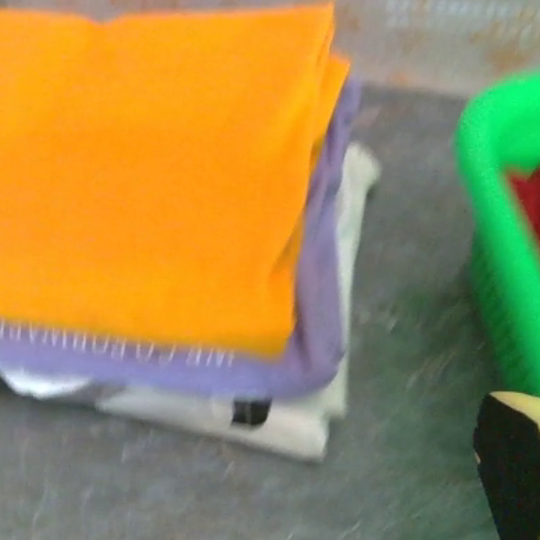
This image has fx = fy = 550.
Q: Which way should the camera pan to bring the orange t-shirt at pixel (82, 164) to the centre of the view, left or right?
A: Left
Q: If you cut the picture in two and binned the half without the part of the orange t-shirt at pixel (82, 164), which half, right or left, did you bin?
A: Right
